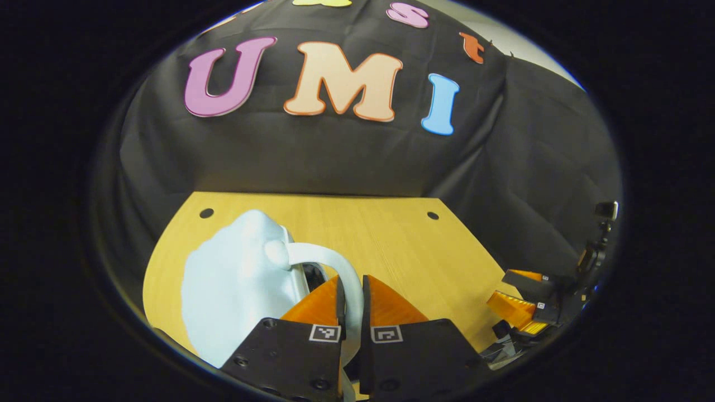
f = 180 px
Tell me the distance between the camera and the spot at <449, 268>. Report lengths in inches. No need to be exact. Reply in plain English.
Estimated at 18 in.
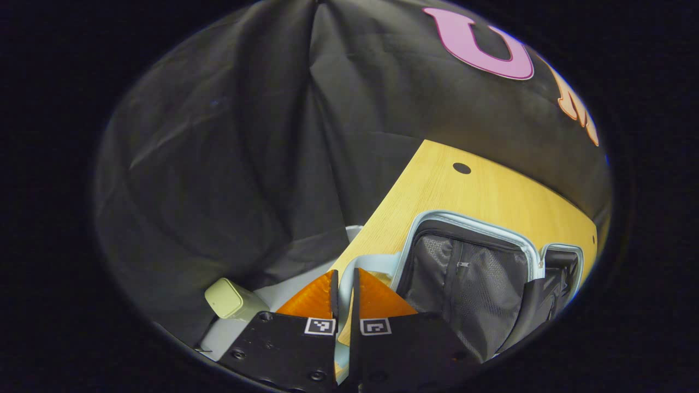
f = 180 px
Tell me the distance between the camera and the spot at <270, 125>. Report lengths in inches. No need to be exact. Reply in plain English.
Estimated at 17 in.
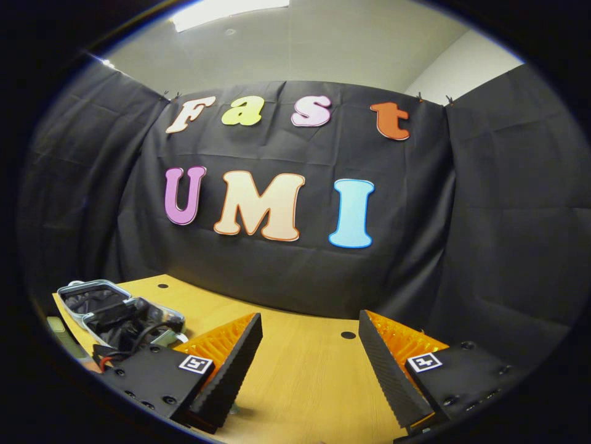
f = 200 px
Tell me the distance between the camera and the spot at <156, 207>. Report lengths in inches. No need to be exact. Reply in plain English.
Estimated at 35 in.
